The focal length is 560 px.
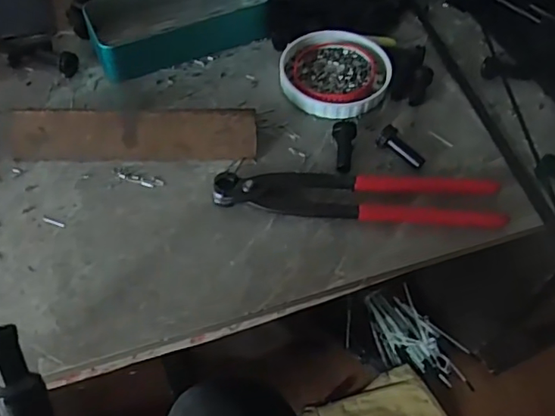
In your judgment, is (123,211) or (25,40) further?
(25,40)

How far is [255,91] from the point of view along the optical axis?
468 mm

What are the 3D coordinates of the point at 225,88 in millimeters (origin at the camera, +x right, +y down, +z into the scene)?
(-44, -101, 468)

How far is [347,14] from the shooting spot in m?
0.512

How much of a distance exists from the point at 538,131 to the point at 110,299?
35.2cm

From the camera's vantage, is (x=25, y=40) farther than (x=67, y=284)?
Yes

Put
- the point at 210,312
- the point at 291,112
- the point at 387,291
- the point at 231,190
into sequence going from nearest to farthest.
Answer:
the point at 210,312 < the point at 231,190 < the point at 291,112 < the point at 387,291

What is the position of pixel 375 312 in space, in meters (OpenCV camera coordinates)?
(0.205, 0.219, 1.188)

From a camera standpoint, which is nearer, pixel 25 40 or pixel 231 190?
pixel 231 190

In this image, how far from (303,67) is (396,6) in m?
0.125

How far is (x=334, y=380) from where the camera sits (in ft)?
3.671

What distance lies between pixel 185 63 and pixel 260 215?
0.175 metres

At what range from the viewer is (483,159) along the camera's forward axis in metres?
0.431

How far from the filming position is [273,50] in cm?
49.4

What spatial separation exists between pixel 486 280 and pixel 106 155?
854 millimetres

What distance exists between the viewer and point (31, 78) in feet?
1.541

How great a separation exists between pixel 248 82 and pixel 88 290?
8.75 inches

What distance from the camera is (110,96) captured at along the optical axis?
0.459 meters

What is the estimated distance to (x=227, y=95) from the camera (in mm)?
463

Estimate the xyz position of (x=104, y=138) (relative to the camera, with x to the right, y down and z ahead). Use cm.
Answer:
(-13.0, -5.2, 41.3)

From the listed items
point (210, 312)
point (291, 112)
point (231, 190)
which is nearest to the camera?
point (210, 312)

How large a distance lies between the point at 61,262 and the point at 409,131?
0.911 feet

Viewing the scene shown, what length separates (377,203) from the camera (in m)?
0.401
